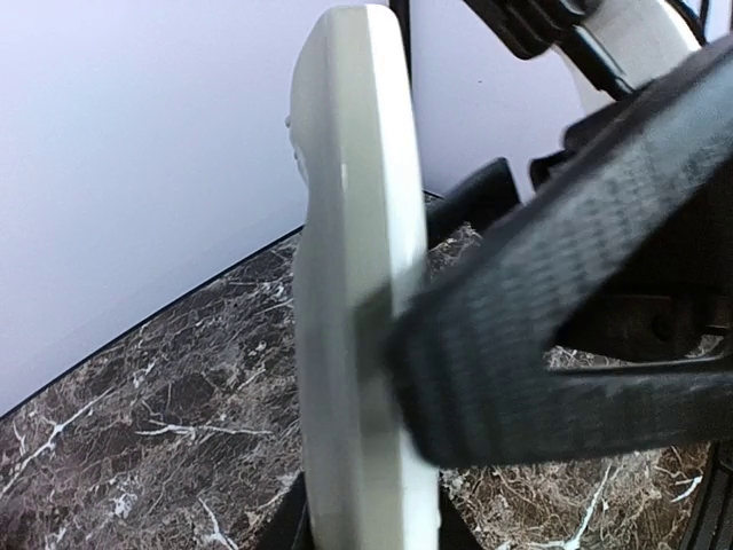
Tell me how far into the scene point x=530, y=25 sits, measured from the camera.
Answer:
95 mm.
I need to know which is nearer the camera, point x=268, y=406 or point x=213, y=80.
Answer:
Point x=268, y=406.
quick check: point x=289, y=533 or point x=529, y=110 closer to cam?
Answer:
Point x=289, y=533.
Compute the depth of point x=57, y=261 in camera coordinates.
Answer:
429 mm.
